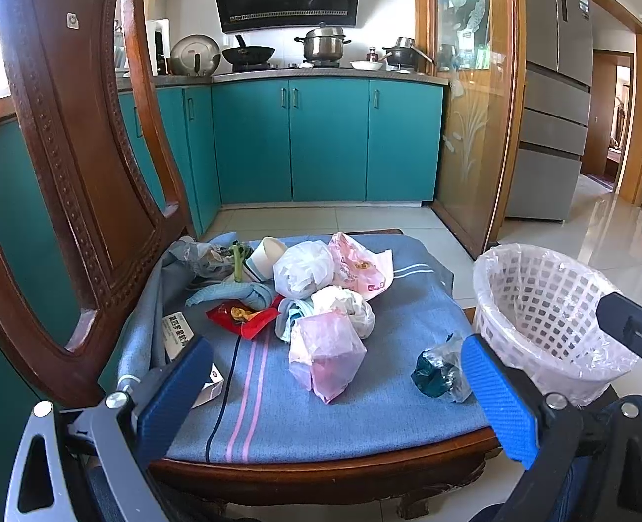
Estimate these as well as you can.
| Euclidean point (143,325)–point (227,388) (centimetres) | 10.8 |
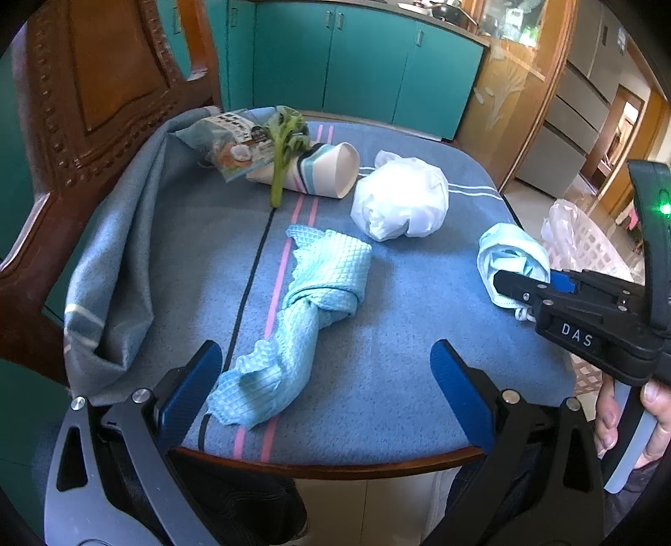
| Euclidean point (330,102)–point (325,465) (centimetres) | 158.5 |
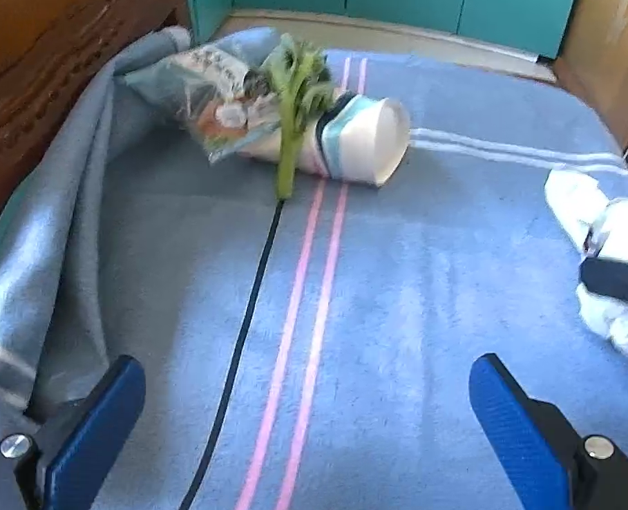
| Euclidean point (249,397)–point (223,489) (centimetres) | 4.2 |
